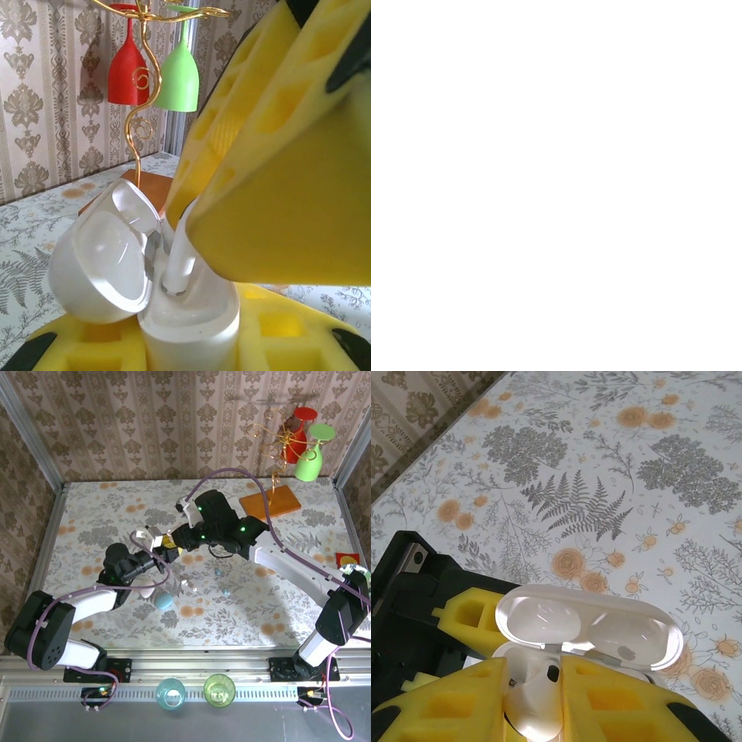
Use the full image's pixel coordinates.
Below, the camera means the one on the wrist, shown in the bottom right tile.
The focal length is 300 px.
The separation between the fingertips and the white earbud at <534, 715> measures 14 millimeters.
